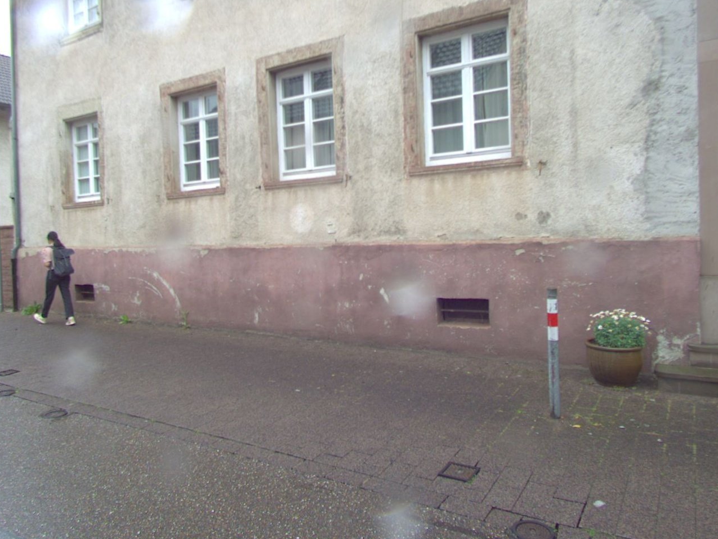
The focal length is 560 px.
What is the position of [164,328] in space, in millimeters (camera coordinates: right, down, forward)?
(-2986, 883, 8457)

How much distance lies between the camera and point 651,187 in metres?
5.27

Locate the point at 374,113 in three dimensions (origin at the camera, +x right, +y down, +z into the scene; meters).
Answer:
(0.17, -1.79, 6.58)

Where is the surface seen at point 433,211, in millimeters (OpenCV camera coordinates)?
(815, -623, 6288)

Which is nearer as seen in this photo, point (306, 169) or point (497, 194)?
point (497, 194)

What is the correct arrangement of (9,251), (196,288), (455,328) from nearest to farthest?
(455,328) → (196,288) → (9,251)

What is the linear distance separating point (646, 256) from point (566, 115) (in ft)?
4.80

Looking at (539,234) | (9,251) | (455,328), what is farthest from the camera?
(9,251)

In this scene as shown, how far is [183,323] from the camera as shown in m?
8.28

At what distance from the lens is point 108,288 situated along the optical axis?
9.22 m

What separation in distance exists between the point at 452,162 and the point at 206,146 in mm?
3884

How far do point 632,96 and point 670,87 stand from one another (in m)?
0.29

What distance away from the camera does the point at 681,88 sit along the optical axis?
5.07m

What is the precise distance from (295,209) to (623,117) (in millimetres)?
3804

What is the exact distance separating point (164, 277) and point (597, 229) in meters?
6.05

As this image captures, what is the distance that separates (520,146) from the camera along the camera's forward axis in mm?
5783

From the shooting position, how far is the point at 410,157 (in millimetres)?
6411

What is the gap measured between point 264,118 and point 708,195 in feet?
16.5

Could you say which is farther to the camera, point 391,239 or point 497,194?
point 391,239

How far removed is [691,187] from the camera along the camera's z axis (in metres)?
5.12

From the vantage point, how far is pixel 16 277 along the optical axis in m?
10.6

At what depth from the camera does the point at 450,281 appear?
6.15 meters
